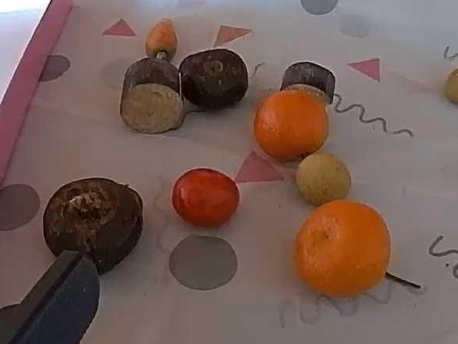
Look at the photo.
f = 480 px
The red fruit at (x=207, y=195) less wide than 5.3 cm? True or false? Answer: true
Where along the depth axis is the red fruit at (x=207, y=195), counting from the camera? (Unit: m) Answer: approximately 0.208 m
